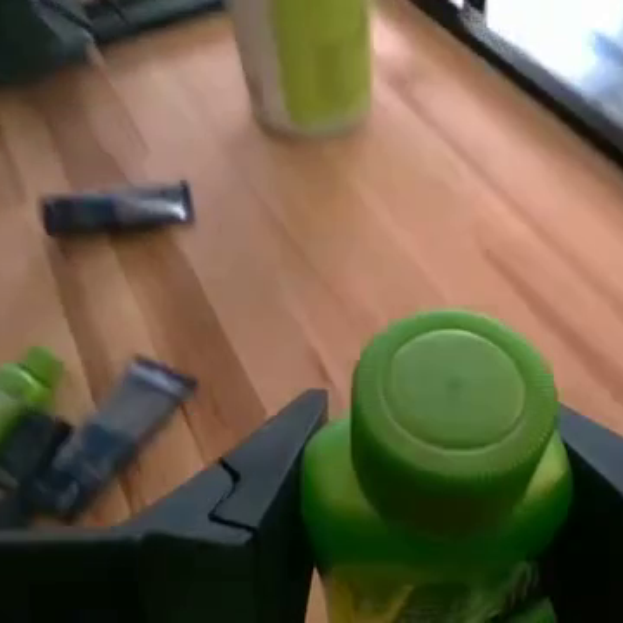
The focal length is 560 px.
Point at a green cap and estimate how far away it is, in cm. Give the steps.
Position in the image: (454, 390)
Edges: (455, 310), (455, 532)
Size in pixels = 532 - 310 = 222 px
Physical size: about 2.5 cm
Distance = focal length * physical size / size in pixels = 560 * 2.5 / 222 = 6.3 cm
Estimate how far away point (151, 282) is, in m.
0.382
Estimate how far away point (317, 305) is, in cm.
36.8
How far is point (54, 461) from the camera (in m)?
0.291
